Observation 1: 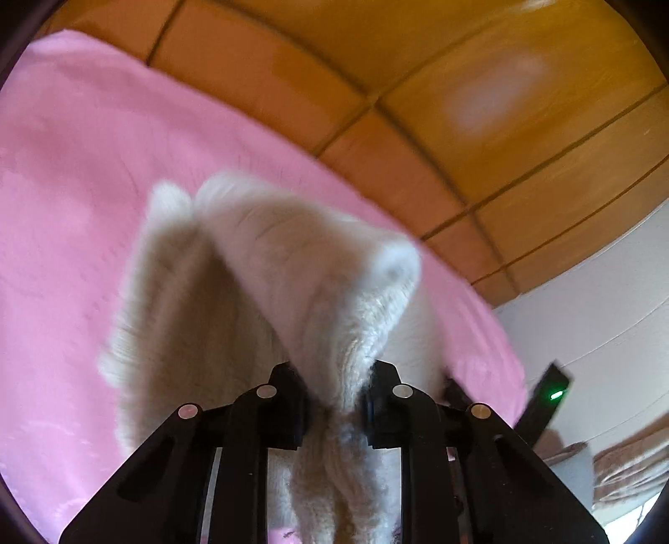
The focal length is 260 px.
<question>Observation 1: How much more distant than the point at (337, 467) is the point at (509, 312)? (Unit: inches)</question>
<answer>approx. 37.9 inches</answer>
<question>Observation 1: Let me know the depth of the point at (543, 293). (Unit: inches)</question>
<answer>approx. 35.9 inches</answer>
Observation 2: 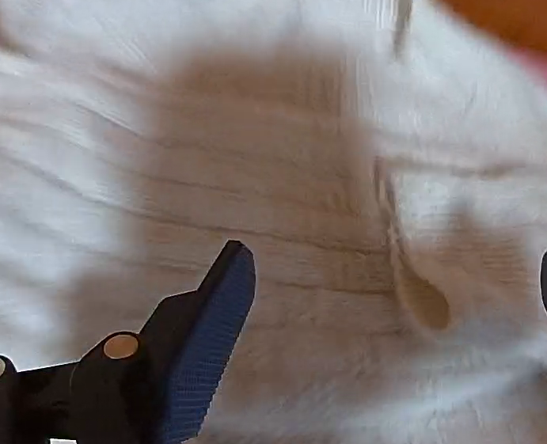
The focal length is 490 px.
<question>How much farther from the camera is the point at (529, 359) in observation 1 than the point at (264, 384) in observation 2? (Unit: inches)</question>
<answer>29.9 inches</answer>
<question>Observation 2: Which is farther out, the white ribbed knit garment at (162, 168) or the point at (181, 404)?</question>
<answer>the white ribbed knit garment at (162, 168)</answer>
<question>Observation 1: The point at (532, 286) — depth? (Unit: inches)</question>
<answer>approx. 36.7 inches</answer>
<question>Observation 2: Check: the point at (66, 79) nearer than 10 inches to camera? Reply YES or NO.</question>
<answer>YES</answer>
